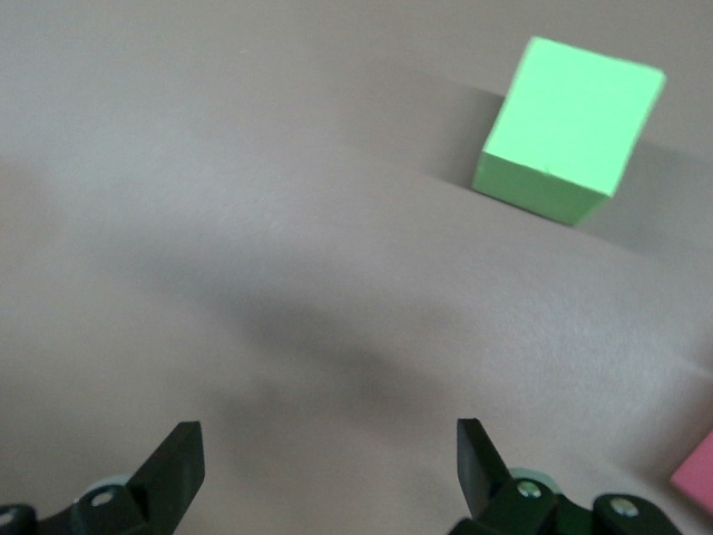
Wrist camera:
[INFO] fingertip-to-green block at (577,105) distance: 18 cm
[INFO] fingertips → the pink block at (692,478): 18 cm
